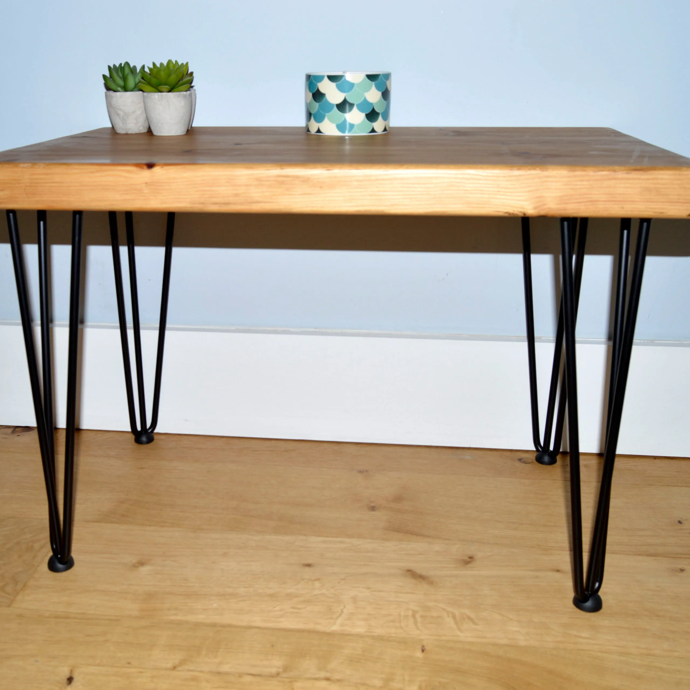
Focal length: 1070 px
Query: Can the hand, opened 2 inches, get around the black hairpin leg at <569, 387>?
Result: No
Query: Can the hand, opened 2 inches, get around the patterned candle jar?
Result: No
Query: Please compare the light wood plank at <346, 177> and the patterned candle jar and say which is nearer to the camera.
Result: The light wood plank
Query: How far is the patterned candle jar at <347, 102> located from the light wood plank at <346, 177>? In inches, please.
Result: 10 inches
